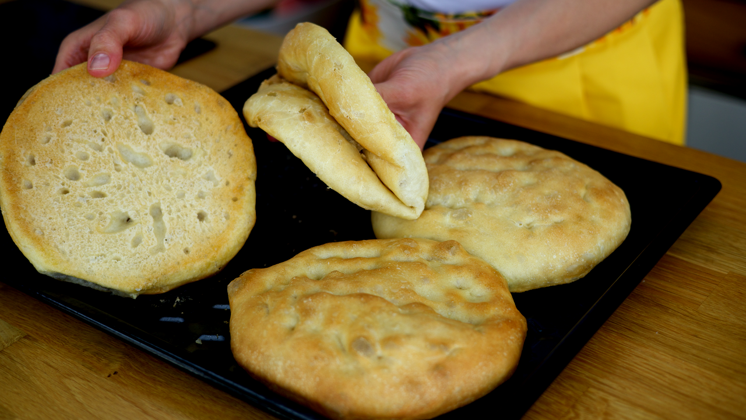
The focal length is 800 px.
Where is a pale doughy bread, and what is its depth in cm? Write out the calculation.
Position in the image: (517, 210)
Edges: (375, 213), (627, 231)
Size in pixels = √((627 − 375)² + (231 − 213)²) = 253 px
Real size ≈ 20.5 cm
Depth = focal length × real size / size in pixels = 800 × 20.5 / 253 = 64.8 cm
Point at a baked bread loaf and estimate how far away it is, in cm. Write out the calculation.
Position in the image: (378, 326)
Edges: (231, 324), (524, 331)
Size in pixels = √((524 − 231)² + (331 − 324)²) = 293 px
Real size ≈ 19.5 cm
Depth = focal length × real size / size in pixels = 800 × 19.5 / 293 = 53.2 cm
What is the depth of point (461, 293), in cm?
56.9
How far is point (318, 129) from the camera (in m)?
0.602
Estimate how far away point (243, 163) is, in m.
0.666
